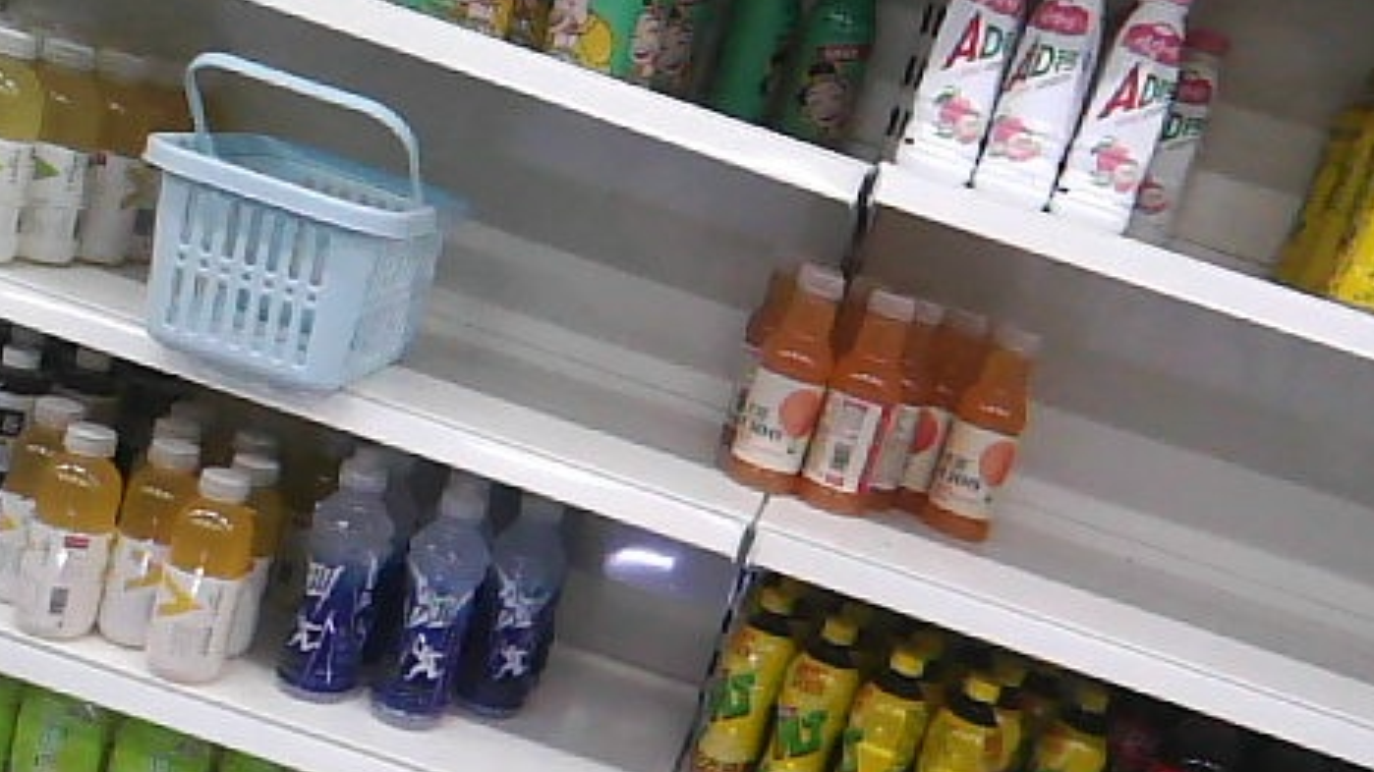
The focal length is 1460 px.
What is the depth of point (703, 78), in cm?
139.6
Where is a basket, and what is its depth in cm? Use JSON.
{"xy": [293, 254], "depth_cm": 108.0}
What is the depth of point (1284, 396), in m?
1.433
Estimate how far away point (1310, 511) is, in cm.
145.6
